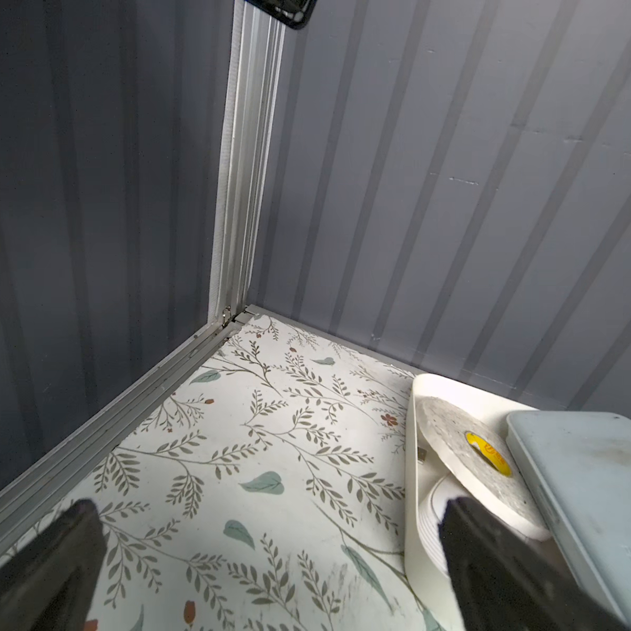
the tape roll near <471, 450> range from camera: 0.26 meters
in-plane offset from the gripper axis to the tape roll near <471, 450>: 0.15 meters to the right, 0.11 meters down
